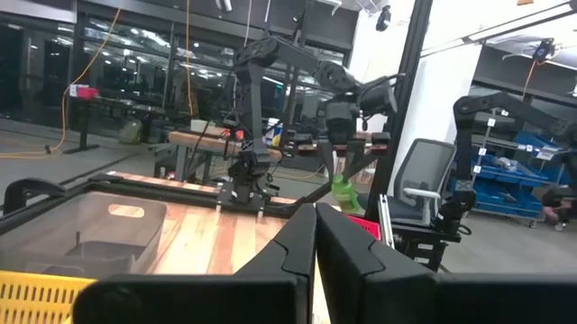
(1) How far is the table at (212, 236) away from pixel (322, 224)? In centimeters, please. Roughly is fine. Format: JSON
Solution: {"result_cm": 56}
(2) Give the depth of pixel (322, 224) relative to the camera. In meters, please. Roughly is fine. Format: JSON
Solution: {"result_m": 0.09}
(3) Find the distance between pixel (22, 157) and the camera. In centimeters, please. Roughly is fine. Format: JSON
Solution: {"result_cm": 321}
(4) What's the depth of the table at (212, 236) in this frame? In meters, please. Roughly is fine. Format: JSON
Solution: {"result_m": 0.60}
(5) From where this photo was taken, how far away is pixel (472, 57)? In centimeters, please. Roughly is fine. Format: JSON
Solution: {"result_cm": 359}
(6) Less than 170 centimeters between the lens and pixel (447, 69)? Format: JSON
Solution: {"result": false}
